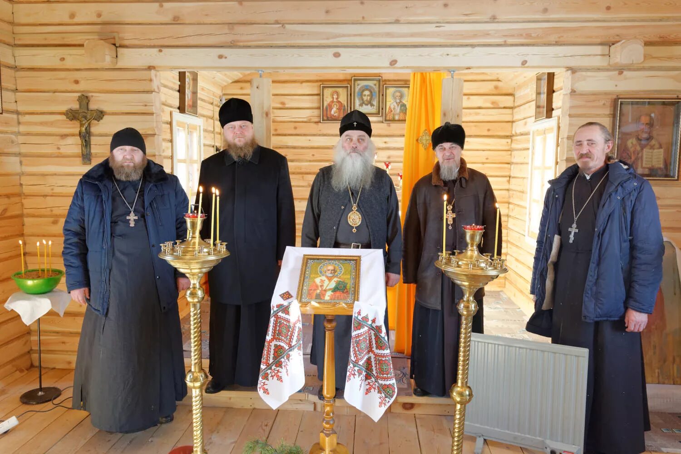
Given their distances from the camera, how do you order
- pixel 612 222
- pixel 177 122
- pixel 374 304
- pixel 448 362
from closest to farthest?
pixel 374 304 < pixel 612 222 < pixel 448 362 < pixel 177 122

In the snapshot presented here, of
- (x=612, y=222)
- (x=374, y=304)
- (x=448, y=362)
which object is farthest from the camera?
(x=448, y=362)

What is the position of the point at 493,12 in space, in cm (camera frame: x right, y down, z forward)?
(117, -164, 378)

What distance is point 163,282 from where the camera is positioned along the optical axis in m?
3.26

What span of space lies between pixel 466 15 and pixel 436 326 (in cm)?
238

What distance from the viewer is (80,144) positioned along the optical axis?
415 centimetres

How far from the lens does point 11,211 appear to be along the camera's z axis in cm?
415

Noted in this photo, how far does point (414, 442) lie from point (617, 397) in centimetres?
128

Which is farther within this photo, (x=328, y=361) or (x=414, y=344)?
(x=414, y=344)

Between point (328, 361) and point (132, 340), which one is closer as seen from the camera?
point (328, 361)

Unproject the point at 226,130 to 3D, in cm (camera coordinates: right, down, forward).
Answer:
(-83, -70, 359)

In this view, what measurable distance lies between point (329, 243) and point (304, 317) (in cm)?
295

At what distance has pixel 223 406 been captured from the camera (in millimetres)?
3732

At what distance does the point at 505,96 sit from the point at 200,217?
19.8 ft

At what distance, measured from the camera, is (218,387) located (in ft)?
12.2

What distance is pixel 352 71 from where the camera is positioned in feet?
13.0

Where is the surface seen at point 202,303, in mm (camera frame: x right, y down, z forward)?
(-1798, 1004, 6441)

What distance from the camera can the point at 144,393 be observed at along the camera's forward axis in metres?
3.26

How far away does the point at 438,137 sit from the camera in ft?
11.6

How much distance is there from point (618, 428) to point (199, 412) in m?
2.47

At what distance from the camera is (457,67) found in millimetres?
3863

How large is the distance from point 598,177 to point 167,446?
10.6ft

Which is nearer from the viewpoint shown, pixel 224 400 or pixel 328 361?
pixel 328 361
